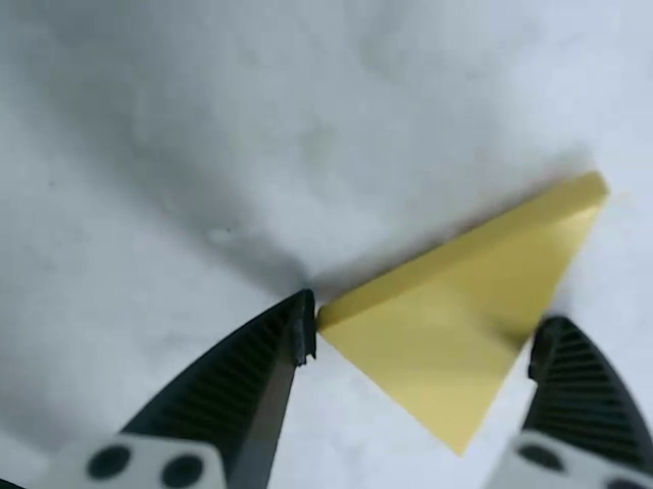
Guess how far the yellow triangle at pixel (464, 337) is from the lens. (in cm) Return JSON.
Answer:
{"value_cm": 13.0}
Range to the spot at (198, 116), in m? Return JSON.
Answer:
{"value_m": 0.105}
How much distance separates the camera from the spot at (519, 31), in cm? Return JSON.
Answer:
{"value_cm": 8.4}
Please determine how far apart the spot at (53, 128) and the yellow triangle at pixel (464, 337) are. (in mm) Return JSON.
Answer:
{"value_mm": 119}
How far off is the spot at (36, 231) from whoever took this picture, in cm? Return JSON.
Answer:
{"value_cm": 13.6}
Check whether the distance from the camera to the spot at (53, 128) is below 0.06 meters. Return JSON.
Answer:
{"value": false}
